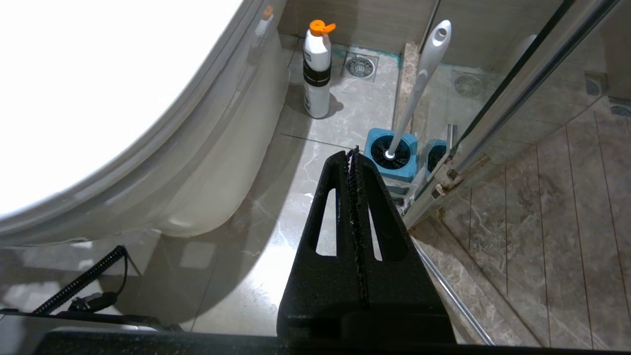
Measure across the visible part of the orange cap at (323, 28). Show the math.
Real size ≈ 5.0 cm
Edge pixels: (309, 28), (335, 28)
Size in pixels = 335 - 309 = 26 px
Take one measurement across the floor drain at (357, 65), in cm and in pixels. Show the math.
Real size ≈ 7.7 cm
Edge pixels: (346, 63), (373, 70)
Size in pixels = √((373 - 346)² + (70 - 63)²) = 28 px
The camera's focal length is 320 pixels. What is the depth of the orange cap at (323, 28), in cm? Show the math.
Depth = focal length · real size / size in pixels = 320 · 5.0 / 26 = 61.5 cm
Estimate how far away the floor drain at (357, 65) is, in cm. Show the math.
Depth = focal length · real size / size in pixels = 320 · 7.7 / 28 = 88.0 cm
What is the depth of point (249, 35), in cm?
39.7
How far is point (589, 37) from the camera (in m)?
0.217
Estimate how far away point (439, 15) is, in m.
0.760
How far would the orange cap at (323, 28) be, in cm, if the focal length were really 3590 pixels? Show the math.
Depth = focal length · real size / size in pixels = 3590 · 5.0 / 26 = 690.4 cm
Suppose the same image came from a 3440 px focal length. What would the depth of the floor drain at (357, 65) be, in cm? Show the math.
Depth = focal length · real size / size in pixels = 3440 · 7.7 / 28 = 946.0 cm
